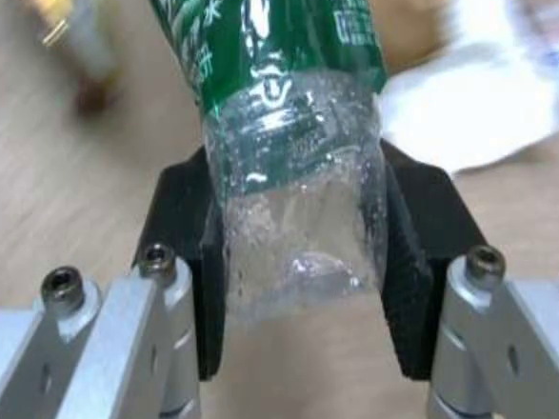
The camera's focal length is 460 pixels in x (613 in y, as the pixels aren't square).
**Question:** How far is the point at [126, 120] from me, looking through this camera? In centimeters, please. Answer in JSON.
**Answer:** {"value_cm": 28.0}

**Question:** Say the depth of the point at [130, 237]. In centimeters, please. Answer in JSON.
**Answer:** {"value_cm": 25.2}

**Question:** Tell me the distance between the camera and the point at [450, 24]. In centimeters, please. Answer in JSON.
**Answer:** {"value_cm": 33.0}

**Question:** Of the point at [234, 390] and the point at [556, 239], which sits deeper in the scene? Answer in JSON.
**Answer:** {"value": "point at [556, 239]"}

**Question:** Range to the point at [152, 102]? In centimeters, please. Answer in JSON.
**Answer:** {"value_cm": 28.5}

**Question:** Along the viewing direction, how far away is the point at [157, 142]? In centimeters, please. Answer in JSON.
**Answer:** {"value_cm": 27.6}

